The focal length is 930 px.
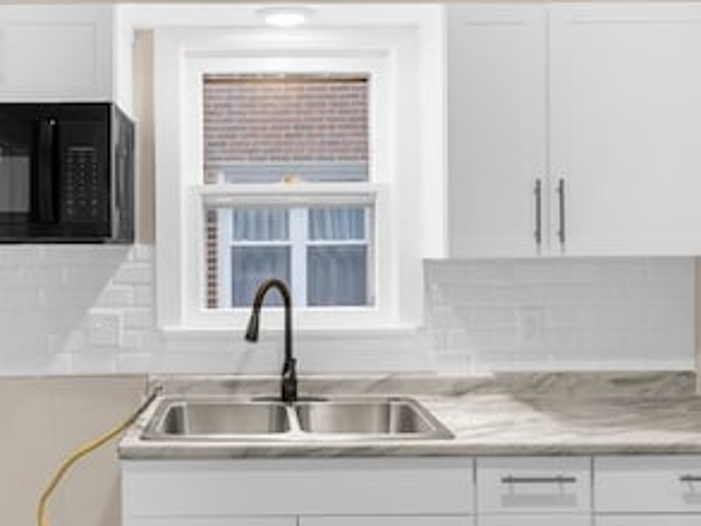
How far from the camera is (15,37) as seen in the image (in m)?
2.65

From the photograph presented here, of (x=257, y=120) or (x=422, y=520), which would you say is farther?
(x=257, y=120)

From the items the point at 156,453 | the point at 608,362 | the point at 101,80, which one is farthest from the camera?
the point at 608,362

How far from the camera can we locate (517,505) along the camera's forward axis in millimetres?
2362

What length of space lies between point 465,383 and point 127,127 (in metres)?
1.36

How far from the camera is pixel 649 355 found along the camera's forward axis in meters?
3.16

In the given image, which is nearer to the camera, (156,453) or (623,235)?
(156,453)

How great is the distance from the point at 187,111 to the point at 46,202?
81 cm

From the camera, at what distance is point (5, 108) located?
243cm

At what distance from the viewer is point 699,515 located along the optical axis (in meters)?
2.40

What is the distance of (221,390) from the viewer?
9.85ft

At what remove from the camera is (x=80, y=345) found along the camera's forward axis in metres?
2.97

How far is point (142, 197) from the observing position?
304 centimetres

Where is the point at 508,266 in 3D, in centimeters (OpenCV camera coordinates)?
(51, 1, 313)

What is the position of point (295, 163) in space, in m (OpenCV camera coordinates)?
(-0.19, -0.34, 3.18)

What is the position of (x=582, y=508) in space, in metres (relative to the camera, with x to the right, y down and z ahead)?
(0.57, 0.61, 2.38)

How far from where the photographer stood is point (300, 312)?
3124 mm

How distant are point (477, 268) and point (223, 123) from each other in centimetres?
98

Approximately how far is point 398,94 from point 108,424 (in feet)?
4.76

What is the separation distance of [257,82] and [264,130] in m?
0.16

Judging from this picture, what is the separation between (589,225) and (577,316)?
46cm

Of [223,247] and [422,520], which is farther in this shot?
[223,247]

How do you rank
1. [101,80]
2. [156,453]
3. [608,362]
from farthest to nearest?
[608,362] > [101,80] > [156,453]
